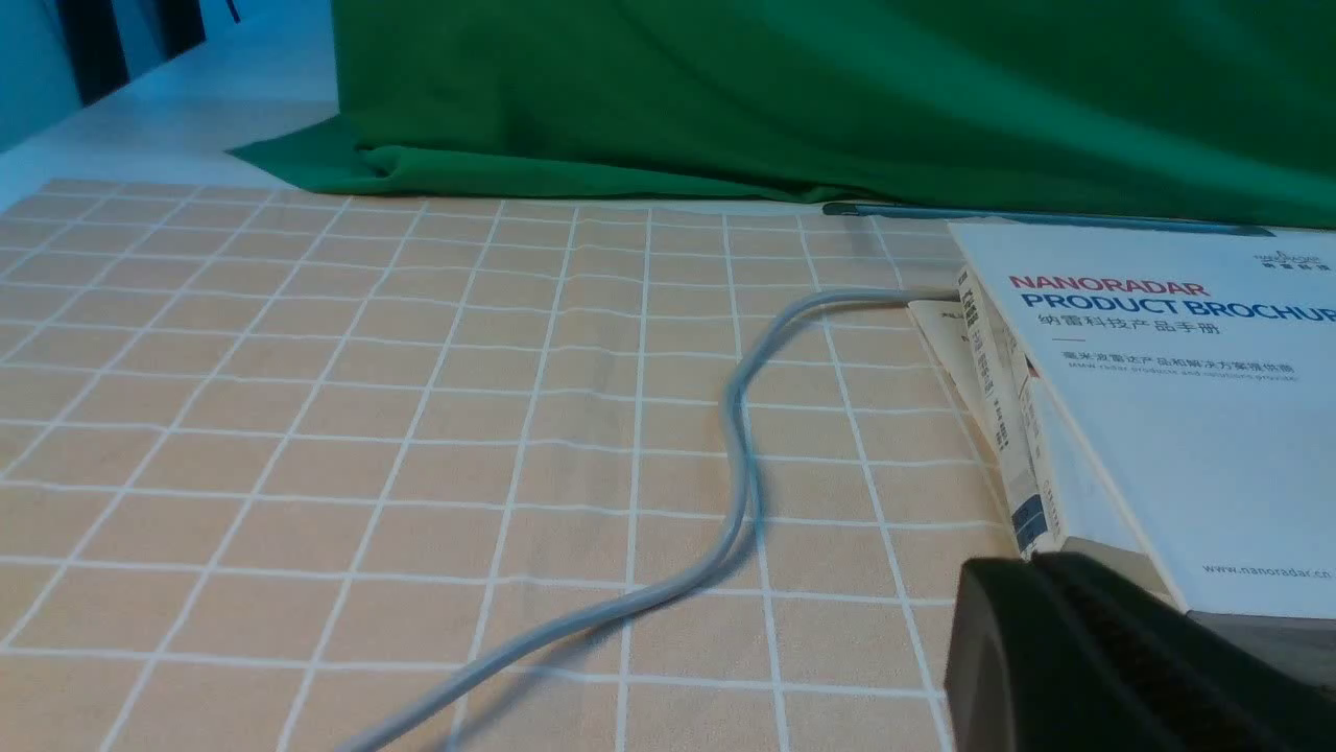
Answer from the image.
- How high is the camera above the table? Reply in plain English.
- It's 8.6in up.
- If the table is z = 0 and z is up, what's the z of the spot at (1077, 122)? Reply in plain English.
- It's 2.1in up.
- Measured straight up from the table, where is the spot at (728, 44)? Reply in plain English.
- Its height is 3.6in.
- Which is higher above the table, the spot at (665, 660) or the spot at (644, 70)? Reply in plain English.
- The spot at (644, 70) is higher.
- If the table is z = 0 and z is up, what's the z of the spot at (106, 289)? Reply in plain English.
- It's 0.0in up.
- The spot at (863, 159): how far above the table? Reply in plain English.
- Its height is 1.0in.
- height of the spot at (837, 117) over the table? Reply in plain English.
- Its height is 2.0in.
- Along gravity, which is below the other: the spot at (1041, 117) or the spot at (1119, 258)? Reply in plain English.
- The spot at (1119, 258) is lower.
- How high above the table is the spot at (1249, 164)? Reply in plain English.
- It's 1.2in up.
